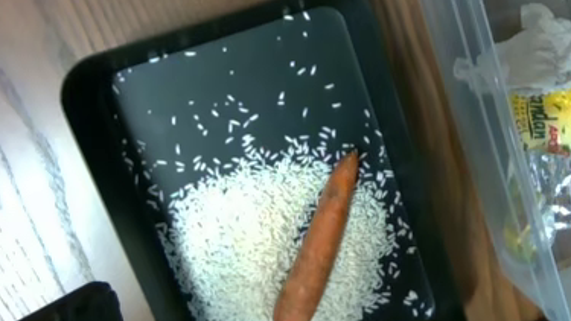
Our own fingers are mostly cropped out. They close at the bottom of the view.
- the black tray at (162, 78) L/R of the jaws: left
- tool tip to the black tray along axis: 0.231 m
